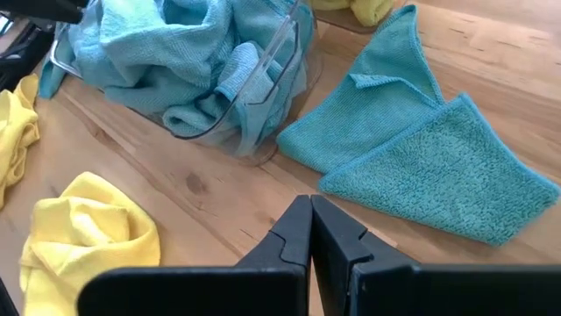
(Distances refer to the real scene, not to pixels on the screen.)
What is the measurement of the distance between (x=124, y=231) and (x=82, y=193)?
102 mm

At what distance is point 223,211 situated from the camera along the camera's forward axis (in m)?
0.293

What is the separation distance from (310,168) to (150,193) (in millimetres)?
194

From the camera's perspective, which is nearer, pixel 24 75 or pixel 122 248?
pixel 122 248

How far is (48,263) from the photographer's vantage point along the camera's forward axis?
30.8cm

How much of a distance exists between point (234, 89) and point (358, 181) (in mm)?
127

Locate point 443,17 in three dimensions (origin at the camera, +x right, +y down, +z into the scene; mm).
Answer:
(158, -141, 281)

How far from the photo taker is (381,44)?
264 millimetres

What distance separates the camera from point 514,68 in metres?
0.244

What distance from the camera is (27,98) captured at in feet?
1.525

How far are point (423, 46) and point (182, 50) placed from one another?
0.225 m

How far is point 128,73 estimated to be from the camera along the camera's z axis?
0.760 ft

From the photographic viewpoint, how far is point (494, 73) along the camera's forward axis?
0.248 m

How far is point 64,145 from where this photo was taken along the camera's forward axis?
41.2 cm

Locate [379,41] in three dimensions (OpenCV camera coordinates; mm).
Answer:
(90, -111, 266)

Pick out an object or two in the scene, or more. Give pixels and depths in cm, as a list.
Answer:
- blue-filled basket (254, 96): 24.2 cm

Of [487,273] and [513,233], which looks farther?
[513,233]

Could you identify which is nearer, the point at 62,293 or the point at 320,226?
the point at 320,226
